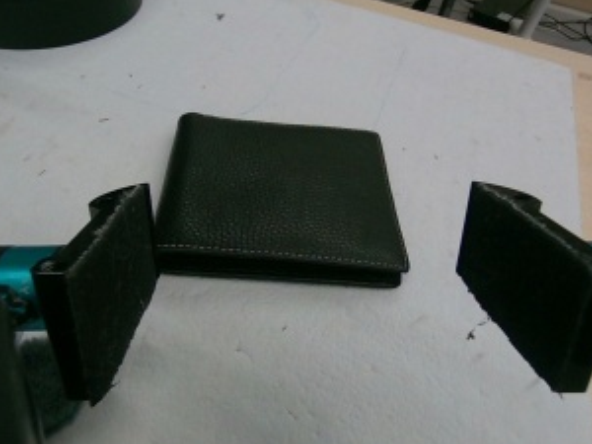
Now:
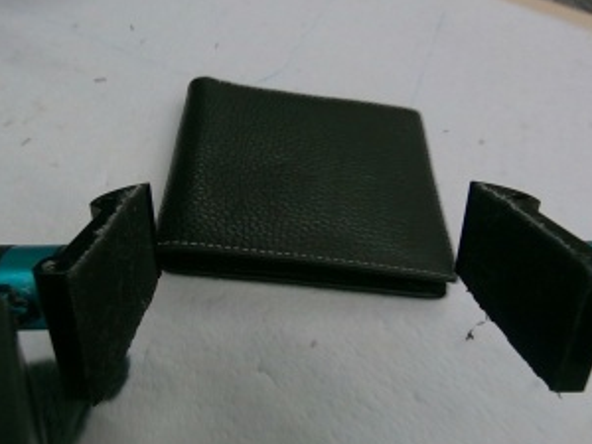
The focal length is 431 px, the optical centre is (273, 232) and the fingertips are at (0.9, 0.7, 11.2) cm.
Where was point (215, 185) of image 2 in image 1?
[199, 199]
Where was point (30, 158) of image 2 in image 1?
[46, 186]
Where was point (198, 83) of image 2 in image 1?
[186, 118]
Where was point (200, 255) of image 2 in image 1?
[186, 256]
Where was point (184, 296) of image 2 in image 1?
[175, 293]
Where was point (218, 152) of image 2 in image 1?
[201, 173]
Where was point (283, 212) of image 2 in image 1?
[256, 218]
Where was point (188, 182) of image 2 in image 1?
[177, 198]
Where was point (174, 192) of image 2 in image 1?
[165, 206]
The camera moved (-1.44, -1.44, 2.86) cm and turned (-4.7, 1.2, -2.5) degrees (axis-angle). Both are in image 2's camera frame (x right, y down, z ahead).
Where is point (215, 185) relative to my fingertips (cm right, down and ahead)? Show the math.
In image 1: (199, 199)
Lens distortion: small
Corrected for the turn = (199, 199) rotated by (4.7, -1.2, 2.5) degrees = (191, 159)
Disparity in y = 159 − 185 = -26 px
Pixels from centre = 159 − 232 = -73 px
Depth = (focal length × move down − pixels from centre × move ahead) / disparity = (431 × (-1.44) − (-73) × 2.86) / (-26) = (-620.64 − (-208.78)) / (-26) = -411.86 / (-26) = 15.8 cm
Right of the camera = (x − centre x) × depth / focal length = (215 − 273) × 15.8 / 431 = -2.1 cm
Down from the camera = (y − centre y) × depth / focal length = (185 − 232) × 15.8 / 431 = -1.7 cm
Offset = (right, down, depth) − fingertips = (-2.1, -1.7, 15.8) − (0.9, 0.7, 11.2) = (-3.0, -2.4, 4.6) cm
If I closed now, would that point be between the fingertips? no
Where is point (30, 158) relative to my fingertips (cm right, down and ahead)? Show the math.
In image 1: (46, 186)
Lens distortion: small
Corrected for the turn = (46, 186) rotated by (4.7, -1.2, 2.5) degrees = (34, 139)
Disparity in y = 139 − 158 = -19 px
Pixels from centre = 139 − 232 = -93 px
Depth = (focal length × move down − pixels from centre × move ahead) / disparity = (431 × (-1.44) − (-93) × 2.86) / (-19) = (-620.64 − (-265.98)) / (-19) = -354.66 / (-19) = 18.7 cm
Right of the camera ≈ -10.7 cm
Down from the camera ≈ -3.2 cm
Offset = (right, down, depth) − fingertips = (-10.7, -3.2, 18.7) − (0.9, 0.7, 11.2) = (-11.6, -3.9, 7.5) cm
If I closed now, would that point be between the fingertips? no
